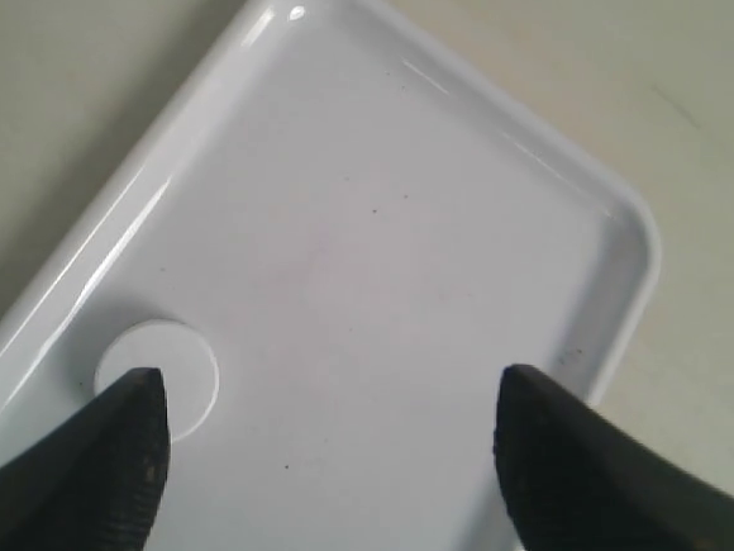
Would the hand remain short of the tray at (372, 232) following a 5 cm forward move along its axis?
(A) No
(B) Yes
(B)
